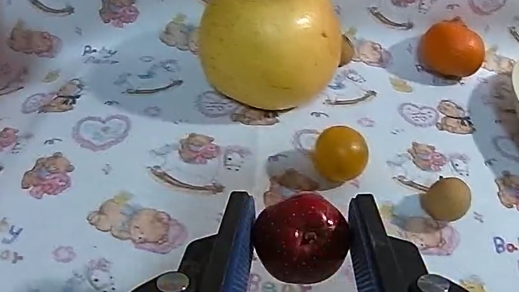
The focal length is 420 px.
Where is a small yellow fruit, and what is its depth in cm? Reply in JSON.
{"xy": [341, 154], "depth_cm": 20.2}
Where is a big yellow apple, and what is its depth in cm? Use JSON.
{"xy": [270, 49], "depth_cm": 21.4}
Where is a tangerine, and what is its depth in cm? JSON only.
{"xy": [452, 50], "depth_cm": 28.8}
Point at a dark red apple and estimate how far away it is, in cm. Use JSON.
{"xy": [301, 242], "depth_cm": 10.8}
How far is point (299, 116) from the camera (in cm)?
25.6
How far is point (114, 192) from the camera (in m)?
0.190
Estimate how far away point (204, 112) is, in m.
0.249
